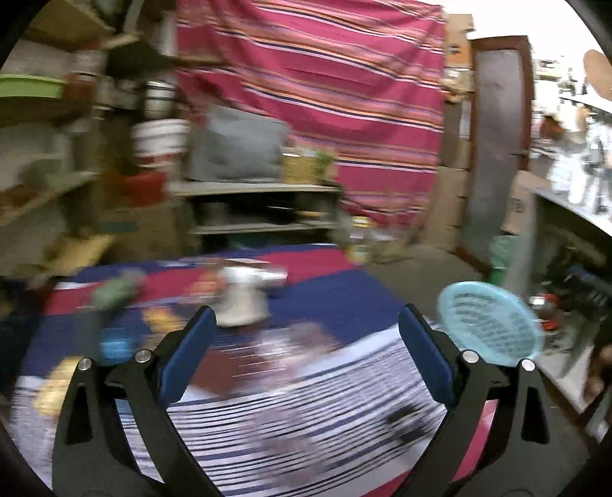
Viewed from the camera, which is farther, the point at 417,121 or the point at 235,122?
the point at 417,121

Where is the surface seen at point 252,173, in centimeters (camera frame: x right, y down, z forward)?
(-24.5, -32.1, 103.1)

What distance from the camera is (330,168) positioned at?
4.031 feet

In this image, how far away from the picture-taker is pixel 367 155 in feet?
4.852

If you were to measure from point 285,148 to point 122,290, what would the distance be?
911 millimetres

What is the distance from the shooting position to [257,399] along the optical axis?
0.226 m

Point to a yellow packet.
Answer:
[51,393]

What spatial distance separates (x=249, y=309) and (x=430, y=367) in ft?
0.946

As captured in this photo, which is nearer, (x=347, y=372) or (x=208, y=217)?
(x=347, y=372)

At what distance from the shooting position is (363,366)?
27.5 centimetres

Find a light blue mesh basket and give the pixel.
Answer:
(491, 324)

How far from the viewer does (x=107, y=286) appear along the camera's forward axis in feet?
0.968

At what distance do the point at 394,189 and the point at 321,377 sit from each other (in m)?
1.599

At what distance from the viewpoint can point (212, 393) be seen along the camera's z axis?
0.735 feet

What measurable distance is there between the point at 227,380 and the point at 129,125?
128.6cm

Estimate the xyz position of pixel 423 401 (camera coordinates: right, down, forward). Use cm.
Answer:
(14.3, 19.2, 21.5)

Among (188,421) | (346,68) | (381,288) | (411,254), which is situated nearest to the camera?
(188,421)

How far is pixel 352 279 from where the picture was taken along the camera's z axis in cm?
45.5

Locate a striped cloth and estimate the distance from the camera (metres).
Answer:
[306, 401], 0.227 metres

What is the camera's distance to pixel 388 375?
0.256 m
